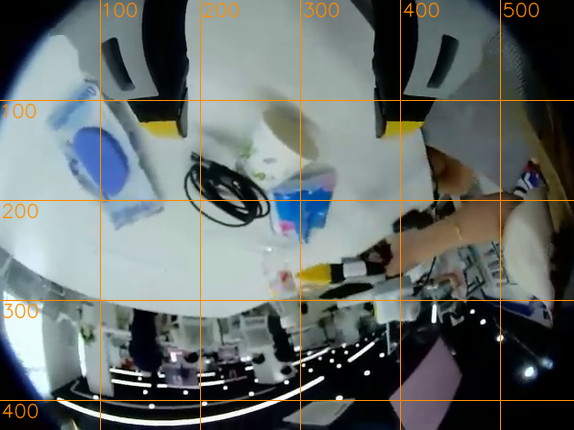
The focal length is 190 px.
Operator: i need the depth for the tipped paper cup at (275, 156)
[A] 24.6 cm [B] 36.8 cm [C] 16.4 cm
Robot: [C] 16.4 cm
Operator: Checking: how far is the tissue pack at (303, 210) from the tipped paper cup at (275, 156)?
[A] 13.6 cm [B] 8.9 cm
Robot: [A] 13.6 cm
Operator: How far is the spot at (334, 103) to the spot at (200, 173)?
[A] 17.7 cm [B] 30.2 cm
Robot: [A] 17.7 cm
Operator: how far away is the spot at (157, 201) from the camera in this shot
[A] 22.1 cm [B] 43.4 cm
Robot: [A] 22.1 cm
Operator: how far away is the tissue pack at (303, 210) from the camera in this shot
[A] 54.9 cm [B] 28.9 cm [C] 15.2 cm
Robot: [B] 28.9 cm
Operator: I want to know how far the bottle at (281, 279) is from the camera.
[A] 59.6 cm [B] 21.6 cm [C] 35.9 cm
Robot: [C] 35.9 cm
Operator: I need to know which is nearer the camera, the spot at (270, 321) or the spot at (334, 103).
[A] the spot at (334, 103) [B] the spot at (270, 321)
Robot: [A] the spot at (334, 103)
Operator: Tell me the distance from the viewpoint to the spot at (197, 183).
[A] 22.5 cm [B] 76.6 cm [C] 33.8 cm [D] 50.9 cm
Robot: [A] 22.5 cm
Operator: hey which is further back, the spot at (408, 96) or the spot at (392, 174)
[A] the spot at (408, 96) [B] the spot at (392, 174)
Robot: [B] the spot at (392, 174)
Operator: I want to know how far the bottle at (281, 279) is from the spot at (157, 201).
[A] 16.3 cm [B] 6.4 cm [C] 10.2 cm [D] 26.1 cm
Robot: [D] 26.1 cm
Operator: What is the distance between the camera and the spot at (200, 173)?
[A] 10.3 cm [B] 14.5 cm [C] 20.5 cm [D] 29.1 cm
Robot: [C] 20.5 cm
